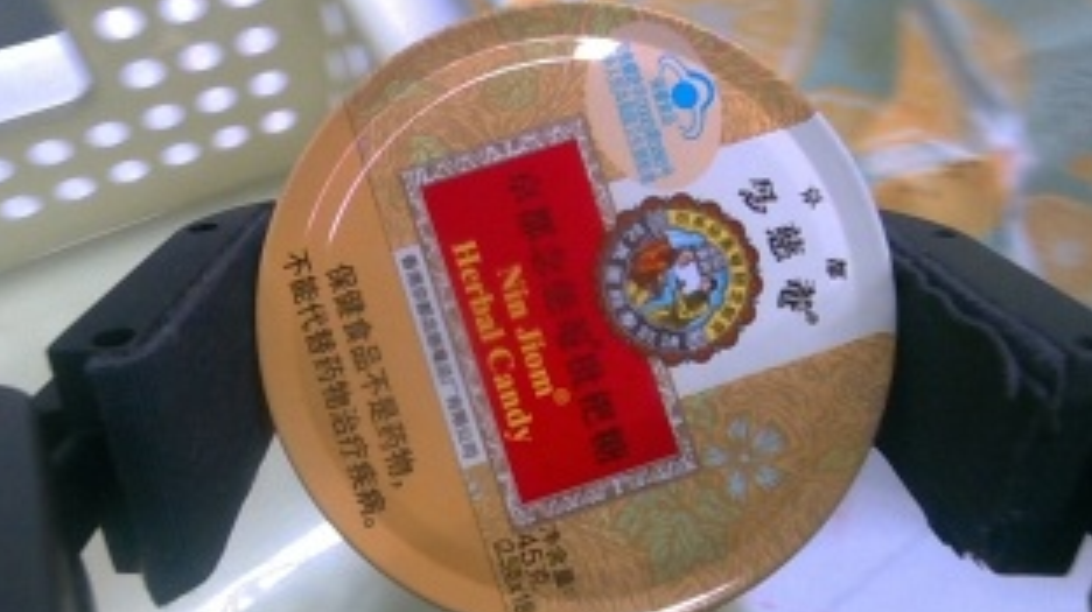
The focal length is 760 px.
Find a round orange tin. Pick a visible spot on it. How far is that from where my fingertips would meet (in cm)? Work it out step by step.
Where the fingertips would meet: pixel (545, 293), depth ~ 10.8 cm
Round orange tin: pixel (575, 274), depth ~ 7.6 cm
Forward = object depth - fingertip depth = 7.6 - 10.8 = -3.2 cm
Right of the fingertips ~ 0.2 cm
Down from the fingertips ~ 0.0 cm
Straight-line distance = sqrt(forward**2 + right**2 + down**2) = sqrt((-3.2)**2 + 0.2**2 + 0.0**2) = 3.2 cm
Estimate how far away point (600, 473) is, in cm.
7.4
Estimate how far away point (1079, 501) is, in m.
0.070
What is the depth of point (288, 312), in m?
0.075
